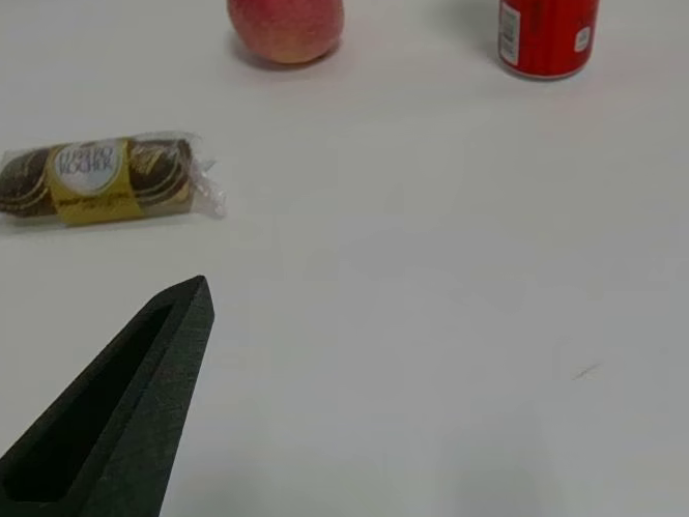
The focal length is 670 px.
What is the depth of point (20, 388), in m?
0.300
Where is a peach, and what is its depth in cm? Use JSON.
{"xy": [286, 4], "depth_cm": 39.0}
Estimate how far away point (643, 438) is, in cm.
26.8
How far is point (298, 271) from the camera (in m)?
0.330
